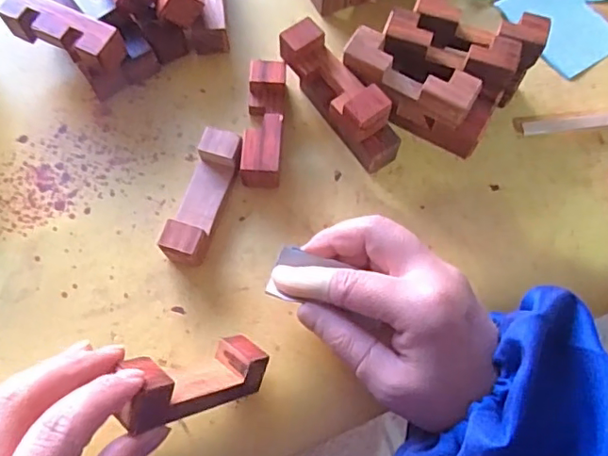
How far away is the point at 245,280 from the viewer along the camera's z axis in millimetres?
315

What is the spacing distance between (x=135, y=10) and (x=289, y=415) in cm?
25.7

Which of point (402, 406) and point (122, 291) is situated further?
point (122, 291)

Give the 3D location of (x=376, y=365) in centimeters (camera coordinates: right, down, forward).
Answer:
(3.3, 6.3, 26.2)

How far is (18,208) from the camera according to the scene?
0.33 m

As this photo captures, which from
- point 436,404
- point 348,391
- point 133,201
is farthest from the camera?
point 133,201

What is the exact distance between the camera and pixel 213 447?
0.29 m

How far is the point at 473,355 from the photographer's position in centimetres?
25.1

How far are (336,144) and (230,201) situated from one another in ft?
0.24

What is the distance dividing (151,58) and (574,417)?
303 millimetres

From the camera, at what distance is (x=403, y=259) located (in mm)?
271

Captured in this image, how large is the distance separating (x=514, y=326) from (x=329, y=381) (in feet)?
0.33

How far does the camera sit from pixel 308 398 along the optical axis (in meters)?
0.30

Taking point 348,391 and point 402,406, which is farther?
point 348,391

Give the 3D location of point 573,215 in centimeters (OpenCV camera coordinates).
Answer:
(15.5, -0.7, 32.8)

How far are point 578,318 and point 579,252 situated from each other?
0.210 ft

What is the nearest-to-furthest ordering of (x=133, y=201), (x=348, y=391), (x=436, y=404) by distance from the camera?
(x=436, y=404) < (x=348, y=391) < (x=133, y=201)

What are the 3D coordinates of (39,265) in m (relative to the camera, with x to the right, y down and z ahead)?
(-0.151, 0.021, 0.317)

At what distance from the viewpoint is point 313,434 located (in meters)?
0.30

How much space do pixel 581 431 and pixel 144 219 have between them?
0.25 m

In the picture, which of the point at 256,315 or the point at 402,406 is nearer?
the point at 402,406

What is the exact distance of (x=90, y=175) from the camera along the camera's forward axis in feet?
1.11

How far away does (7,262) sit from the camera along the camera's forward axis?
317mm
